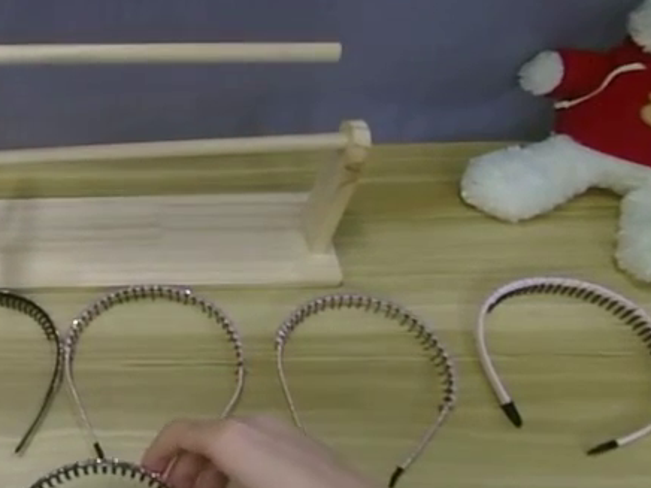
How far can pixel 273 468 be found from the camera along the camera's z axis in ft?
1.128

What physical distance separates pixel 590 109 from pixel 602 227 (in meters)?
0.111

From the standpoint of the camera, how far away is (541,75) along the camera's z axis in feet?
2.226

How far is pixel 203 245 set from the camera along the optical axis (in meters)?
0.582

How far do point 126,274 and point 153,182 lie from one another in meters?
0.109

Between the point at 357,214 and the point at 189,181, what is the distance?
14.7cm

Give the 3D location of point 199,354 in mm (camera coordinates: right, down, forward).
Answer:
(-89, 91, 522)

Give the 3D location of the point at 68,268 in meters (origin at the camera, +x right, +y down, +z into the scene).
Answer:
(-0.197, 0.024, 0.535)

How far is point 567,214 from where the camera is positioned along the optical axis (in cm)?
70.3

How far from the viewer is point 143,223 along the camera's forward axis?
0.581 m

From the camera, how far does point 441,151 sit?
0.725 metres

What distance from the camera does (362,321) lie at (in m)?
0.575

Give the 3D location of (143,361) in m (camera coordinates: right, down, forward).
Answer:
(-0.126, 0.097, 0.506)

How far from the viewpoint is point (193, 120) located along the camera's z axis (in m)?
0.626

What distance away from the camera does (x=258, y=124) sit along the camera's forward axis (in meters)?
0.648
